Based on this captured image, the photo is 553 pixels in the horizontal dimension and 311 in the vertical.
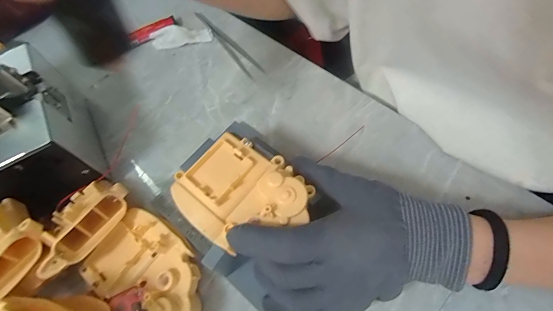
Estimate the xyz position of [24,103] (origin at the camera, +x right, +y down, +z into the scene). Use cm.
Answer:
(-19.8, -4.1, 24.8)

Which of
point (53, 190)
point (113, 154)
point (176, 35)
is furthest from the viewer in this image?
point (176, 35)

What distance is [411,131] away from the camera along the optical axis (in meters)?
0.294

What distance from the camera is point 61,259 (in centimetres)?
22.2

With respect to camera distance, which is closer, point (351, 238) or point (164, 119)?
point (351, 238)

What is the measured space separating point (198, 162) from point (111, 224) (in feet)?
0.269

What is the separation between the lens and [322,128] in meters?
0.305

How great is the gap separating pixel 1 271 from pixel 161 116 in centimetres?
18.1

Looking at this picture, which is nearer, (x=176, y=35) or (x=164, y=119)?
(x=164, y=119)

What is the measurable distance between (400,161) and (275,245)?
15.3cm

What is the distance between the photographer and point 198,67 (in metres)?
0.359

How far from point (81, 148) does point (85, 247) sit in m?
0.103

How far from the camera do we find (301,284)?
198 mm

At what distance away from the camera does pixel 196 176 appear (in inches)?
9.12

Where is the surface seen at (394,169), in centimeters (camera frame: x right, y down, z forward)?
(10.4, 1.2, 27.9)

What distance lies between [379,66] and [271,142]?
138 mm

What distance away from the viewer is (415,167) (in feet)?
0.910

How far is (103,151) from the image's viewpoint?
31.9 cm

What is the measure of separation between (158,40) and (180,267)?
27.2 centimetres

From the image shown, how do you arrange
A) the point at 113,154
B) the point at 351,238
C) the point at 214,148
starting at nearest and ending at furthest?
1. the point at 351,238
2. the point at 214,148
3. the point at 113,154

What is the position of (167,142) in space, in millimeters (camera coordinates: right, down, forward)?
(-110, -13, 317)

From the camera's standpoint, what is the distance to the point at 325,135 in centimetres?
30.1

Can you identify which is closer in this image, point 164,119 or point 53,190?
point 53,190
